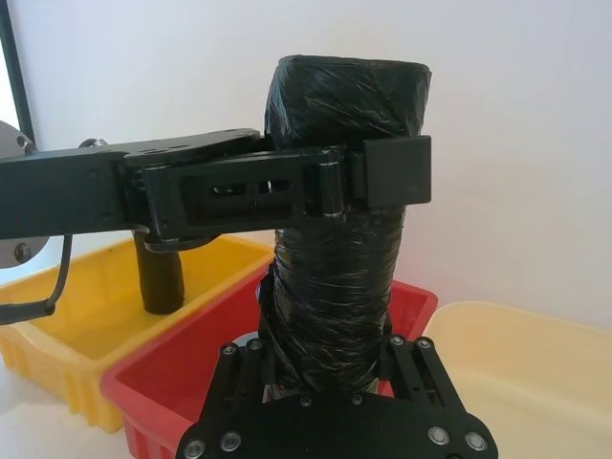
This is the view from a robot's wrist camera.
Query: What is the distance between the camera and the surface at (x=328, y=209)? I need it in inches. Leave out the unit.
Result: 4.1
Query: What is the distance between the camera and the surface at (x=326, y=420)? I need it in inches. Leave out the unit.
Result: 4.2
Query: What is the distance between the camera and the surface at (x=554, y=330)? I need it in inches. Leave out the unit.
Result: 12.7
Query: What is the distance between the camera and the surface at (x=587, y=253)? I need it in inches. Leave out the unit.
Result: 14.1
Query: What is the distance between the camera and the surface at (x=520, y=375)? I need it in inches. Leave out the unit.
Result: 13.5
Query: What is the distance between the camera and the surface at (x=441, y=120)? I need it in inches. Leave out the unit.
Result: 15.4
